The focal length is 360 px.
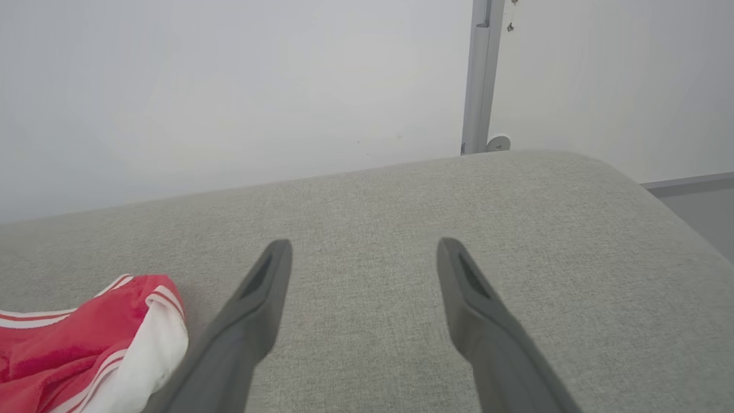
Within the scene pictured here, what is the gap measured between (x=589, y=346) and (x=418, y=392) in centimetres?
10.9

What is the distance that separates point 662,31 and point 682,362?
614 millimetres

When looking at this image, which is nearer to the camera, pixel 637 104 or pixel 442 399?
pixel 442 399

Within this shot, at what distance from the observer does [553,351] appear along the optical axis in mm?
224

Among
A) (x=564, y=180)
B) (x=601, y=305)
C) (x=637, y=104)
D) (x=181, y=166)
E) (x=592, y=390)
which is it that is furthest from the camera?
(x=637, y=104)

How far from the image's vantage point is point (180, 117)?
19.39 inches

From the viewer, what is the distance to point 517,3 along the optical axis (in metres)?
0.520

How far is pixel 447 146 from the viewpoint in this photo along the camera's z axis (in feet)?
1.916

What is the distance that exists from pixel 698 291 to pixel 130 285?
39.8 cm

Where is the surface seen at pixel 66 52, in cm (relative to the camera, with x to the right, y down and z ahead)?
(-37.4, -19.1, 41.6)

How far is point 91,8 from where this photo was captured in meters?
0.392

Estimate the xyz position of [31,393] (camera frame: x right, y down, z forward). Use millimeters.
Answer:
(-180, 101, 186)

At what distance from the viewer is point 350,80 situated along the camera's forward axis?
1.634 feet

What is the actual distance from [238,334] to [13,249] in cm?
42.3

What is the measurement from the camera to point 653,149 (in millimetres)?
741

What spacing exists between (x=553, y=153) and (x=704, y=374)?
0.851 feet

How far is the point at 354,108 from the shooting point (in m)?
0.524

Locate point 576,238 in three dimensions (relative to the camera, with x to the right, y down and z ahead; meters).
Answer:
(0.171, 0.026, 0.297)

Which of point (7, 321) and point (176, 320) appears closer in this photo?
point (176, 320)

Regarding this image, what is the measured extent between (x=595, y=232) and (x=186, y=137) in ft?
1.687

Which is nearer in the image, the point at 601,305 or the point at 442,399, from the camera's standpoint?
the point at 442,399

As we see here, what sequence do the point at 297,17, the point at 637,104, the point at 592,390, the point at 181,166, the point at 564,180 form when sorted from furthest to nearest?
the point at 637,104 > the point at 181,166 > the point at 297,17 > the point at 564,180 > the point at 592,390

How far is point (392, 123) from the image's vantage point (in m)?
0.548
